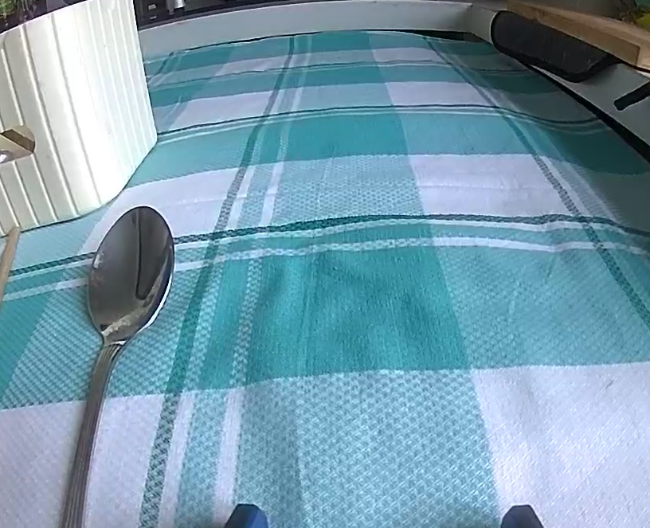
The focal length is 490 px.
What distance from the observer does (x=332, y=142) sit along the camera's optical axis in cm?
31.2

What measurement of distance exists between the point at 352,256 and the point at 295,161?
11.0 centimetres

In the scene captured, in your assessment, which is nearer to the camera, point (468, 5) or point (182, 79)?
point (182, 79)

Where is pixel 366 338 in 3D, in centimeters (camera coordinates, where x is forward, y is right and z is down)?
(16.6, 1.4, 2.6)

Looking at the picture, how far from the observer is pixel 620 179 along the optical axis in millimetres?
267

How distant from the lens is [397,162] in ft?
0.926

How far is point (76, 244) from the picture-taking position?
24.7 centimetres

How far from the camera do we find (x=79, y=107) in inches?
9.56

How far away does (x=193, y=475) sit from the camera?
0.128 metres

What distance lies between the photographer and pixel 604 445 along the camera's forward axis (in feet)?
0.396

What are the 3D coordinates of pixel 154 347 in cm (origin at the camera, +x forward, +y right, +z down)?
(17.3, -6.4, 2.8)

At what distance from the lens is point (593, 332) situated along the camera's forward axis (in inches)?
6.30

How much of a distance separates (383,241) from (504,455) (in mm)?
113

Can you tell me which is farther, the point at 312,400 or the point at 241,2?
the point at 241,2

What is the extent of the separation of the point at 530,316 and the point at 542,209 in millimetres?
87

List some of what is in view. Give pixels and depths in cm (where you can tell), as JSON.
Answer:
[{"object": "metal spoon", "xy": [131, 279], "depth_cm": 18.8}, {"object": "checked cloth", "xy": [470, 279], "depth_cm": 18.8}, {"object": "cutting board", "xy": [614, 33]}]

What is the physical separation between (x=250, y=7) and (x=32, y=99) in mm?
529

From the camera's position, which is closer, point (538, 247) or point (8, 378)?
point (8, 378)
